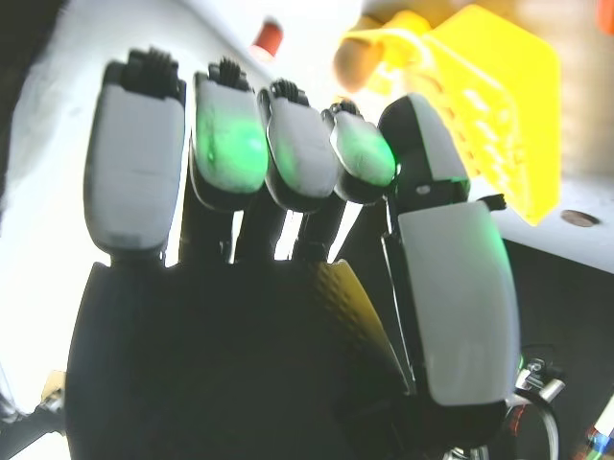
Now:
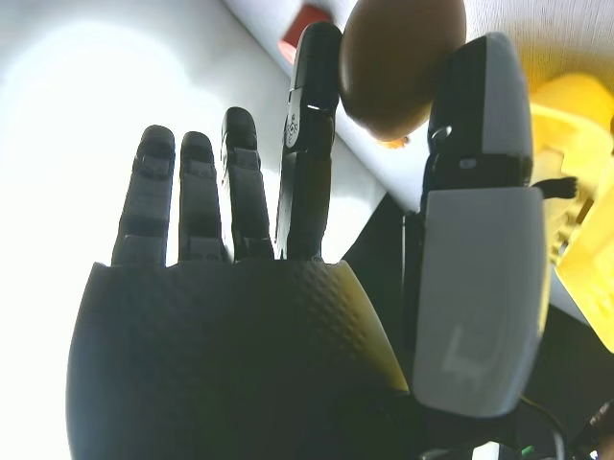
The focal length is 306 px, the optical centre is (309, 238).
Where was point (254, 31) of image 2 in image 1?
[243, 52]
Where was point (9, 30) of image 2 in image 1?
[100, 64]
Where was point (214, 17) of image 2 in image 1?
[217, 47]
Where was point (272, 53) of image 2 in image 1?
[258, 66]
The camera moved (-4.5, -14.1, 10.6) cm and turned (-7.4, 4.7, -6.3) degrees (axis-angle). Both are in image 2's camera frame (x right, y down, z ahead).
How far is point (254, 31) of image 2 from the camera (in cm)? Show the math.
In image 1: (243, 52)
Lens distortion: too large to triangulate
Depth ≈ 29.0 cm
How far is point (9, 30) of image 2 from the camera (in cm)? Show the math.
In image 1: (100, 64)
Lens distortion: too large to triangulate
Depth ≈ 20.4 cm
